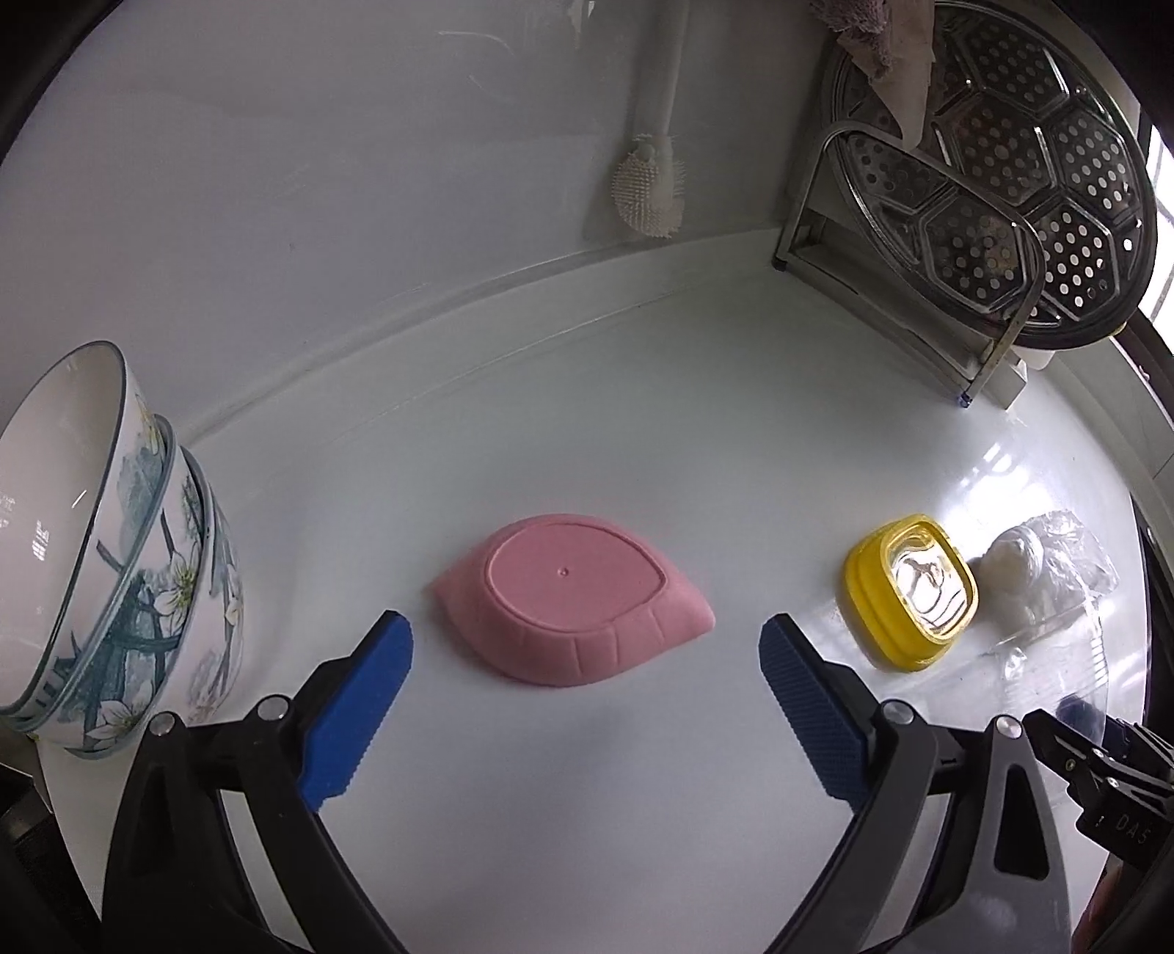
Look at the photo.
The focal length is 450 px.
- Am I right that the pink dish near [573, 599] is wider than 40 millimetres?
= Yes
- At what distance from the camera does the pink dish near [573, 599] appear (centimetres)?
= 13.5
